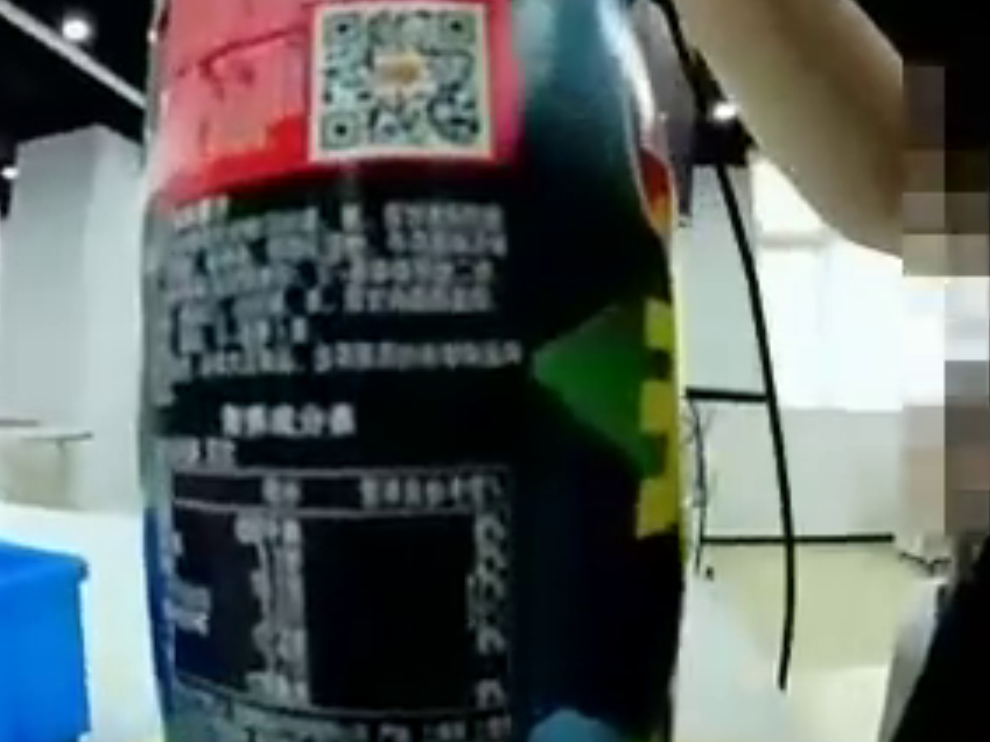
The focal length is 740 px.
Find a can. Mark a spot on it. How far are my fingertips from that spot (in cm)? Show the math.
Where the fingertips would meet: at (413, 692), depth ~ 12.4 cm
Can: at (411, 379), depth ~ 6.1 cm
Forward = object depth - fingertip depth = 6.1 - 12.4 = -6.3 cm
Right of the fingertips ~ 0.1 cm
Down from the fingertips ~ -5.3 cm
Distance = sqrt(forward**2 + right**2 + down**2) = sqrt((-6.3)**2 + 0.1**2 + (-5.3)**2) = 8.2 cm
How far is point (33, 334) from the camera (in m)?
4.03
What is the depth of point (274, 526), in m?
0.06
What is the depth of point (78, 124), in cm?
420.1
